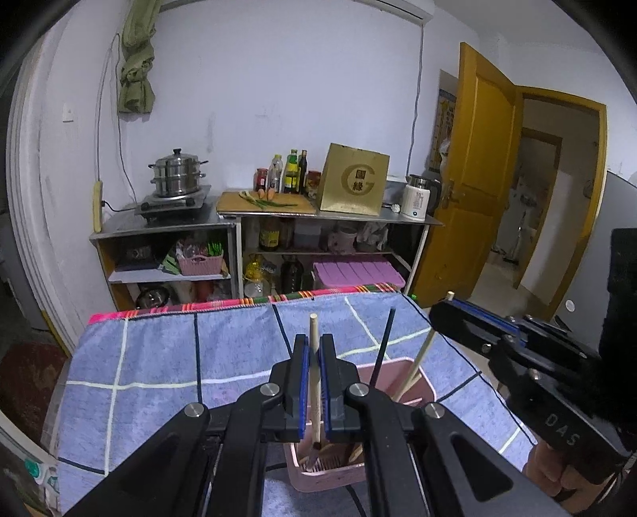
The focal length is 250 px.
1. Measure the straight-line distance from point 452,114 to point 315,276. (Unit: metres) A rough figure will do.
1.61 metres
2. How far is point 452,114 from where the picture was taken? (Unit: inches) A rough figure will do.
52 inches
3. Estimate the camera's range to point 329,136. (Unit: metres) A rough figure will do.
1.30 metres
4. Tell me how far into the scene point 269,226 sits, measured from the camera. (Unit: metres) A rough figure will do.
1.36 metres
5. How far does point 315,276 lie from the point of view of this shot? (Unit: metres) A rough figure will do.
1.43 metres
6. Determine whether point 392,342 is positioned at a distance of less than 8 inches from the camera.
no
